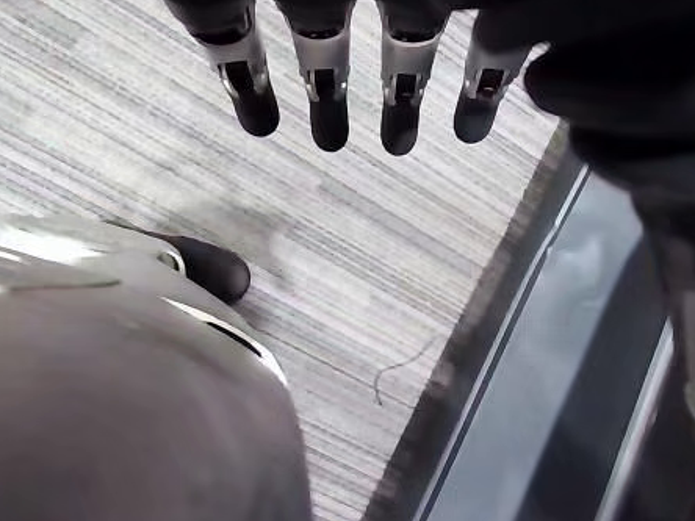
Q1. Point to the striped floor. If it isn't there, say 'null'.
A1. column 55, row 102

